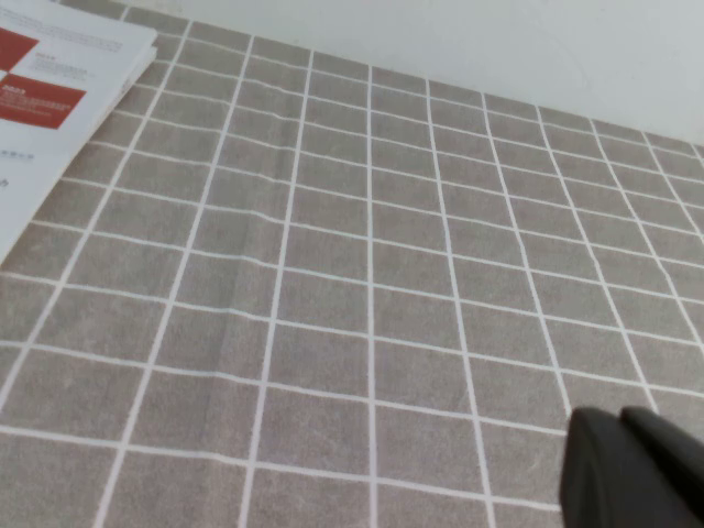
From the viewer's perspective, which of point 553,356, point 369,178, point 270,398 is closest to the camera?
point 270,398

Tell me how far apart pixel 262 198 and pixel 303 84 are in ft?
0.492

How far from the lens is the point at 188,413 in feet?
0.888

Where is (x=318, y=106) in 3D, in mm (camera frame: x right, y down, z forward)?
(-23, -124, 481)

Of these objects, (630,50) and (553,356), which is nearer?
(553,356)

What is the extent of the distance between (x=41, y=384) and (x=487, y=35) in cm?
42.8

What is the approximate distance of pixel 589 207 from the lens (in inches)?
18.58

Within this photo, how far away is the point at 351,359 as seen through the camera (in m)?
0.314

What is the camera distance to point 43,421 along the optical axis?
0.829ft

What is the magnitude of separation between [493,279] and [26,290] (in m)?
0.242

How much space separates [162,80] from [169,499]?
30.6 centimetres

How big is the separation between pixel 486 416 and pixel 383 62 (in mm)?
345

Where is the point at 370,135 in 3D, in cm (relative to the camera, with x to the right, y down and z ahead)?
(1.4, -10.0, 47.0)

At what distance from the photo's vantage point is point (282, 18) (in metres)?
0.530

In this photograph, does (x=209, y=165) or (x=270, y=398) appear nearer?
(x=270, y=398)

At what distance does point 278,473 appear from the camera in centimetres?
26.1

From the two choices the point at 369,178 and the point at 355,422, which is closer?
the point at 355,422

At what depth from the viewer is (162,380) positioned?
0.279 metres

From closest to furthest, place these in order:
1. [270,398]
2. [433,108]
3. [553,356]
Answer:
[270,398] → [553,356] → [433,108]

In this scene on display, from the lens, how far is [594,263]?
0.423 meters

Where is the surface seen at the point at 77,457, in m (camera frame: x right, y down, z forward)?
(-0.100, 0.065, 0.246)

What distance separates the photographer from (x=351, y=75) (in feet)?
1.732

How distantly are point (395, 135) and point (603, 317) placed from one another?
192mm
